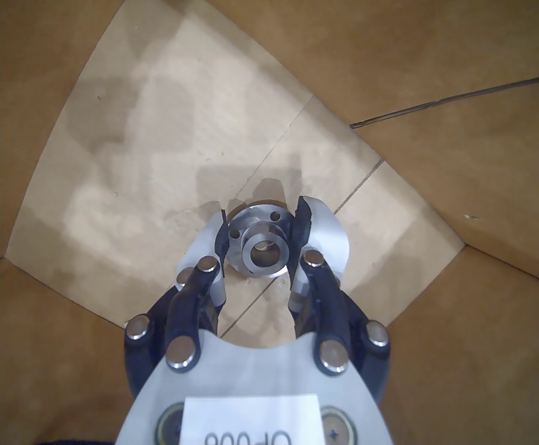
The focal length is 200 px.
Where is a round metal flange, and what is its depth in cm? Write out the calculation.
Location: (259, 227)
Opposite edges: (257, 277), (262, 201)
Size in the image = √((262 − 257)² + (277 − 201)²) = 76 px
Real size ≈ 4.8 cm
Depth = focal length × real size / size in the image = 200 × 4.8 / 76 = 12.6 cm
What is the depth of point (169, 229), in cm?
13.6
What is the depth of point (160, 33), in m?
0.101
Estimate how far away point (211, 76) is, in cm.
11.0
